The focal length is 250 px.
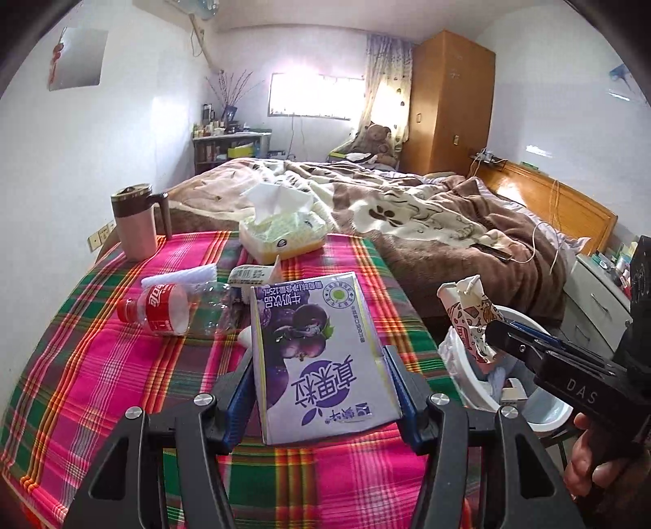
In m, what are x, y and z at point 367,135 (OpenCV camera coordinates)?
(0.448, -1.519, 2.184)

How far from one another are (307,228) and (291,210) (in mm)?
47

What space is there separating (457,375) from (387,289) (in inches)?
6.46

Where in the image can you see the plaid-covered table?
(102, 387)

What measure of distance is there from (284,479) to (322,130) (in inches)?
110.12

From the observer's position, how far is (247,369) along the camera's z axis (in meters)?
0.09

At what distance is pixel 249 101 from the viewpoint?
6.673ft

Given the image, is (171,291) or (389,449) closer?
(389,449)

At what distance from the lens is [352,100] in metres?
2.10

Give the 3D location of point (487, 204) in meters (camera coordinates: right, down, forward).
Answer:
(0.888, -0.438, 1.095)

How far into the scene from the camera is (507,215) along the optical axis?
0.92 meters

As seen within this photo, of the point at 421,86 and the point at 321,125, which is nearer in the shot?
the point at 421,86

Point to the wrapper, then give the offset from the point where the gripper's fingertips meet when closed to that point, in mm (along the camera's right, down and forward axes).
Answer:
(468, 309), offset (108, -17, 33)

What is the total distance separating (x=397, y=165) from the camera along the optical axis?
242.9 cm

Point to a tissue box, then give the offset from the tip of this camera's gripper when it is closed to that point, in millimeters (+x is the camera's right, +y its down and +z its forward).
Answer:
(281, 236), offset (-65, -111, 252)

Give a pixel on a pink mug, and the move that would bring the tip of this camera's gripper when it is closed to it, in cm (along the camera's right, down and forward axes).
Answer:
(136, 224), offset (-32.8, -14.3, 21.1)

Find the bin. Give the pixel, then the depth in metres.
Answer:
[464,366], 0.252 metres

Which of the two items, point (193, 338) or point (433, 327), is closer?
point (193, 338)

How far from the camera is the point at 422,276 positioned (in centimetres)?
60.4

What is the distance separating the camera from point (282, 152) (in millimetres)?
2383

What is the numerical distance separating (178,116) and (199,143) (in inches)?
17.54

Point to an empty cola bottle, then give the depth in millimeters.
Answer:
(167,309), 221 millimeters

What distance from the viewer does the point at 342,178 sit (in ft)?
3.84
